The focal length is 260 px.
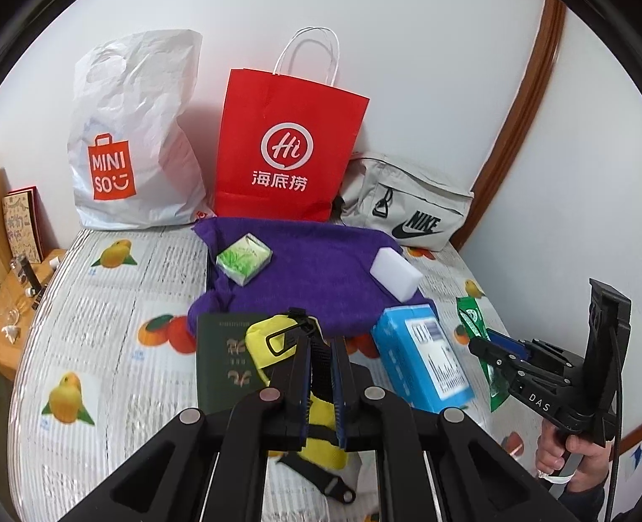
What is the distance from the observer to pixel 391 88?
18.12 inches

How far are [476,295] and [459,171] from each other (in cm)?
36.9

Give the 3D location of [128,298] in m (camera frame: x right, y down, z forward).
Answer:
(-0.260, 0.046, 0.274)

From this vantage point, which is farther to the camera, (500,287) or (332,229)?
(500,287)

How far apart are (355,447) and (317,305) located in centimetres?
30.4

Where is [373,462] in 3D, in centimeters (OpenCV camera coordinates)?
(6.0, 22.2, 21.8)

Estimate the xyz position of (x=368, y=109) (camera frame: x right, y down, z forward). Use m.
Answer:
(0.103, -0.334, 0.490)

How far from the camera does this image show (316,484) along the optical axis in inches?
7.23

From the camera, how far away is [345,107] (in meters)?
0.365

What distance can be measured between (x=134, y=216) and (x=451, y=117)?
0.723m

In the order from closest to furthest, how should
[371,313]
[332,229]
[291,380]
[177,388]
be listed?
[291,380]
[177,388]
[371,313]
[332,229]

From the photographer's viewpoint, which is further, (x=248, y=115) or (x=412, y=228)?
(x=412, y=228)

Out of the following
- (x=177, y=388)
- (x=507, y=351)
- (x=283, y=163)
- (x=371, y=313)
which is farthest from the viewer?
(x=283, y=163)

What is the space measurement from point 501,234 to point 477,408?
54.7 centimetres

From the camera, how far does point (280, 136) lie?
379 mm

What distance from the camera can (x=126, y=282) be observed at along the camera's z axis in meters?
0.289

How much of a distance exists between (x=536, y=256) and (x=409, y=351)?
55.1 cm

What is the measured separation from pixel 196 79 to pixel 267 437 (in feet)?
1.408

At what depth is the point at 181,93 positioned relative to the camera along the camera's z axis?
0.833ft

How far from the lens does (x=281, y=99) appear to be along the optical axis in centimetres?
33.8

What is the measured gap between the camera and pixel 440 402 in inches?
9.40

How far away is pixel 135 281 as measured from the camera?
296 millimetres

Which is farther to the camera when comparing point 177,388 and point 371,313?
point 371,313
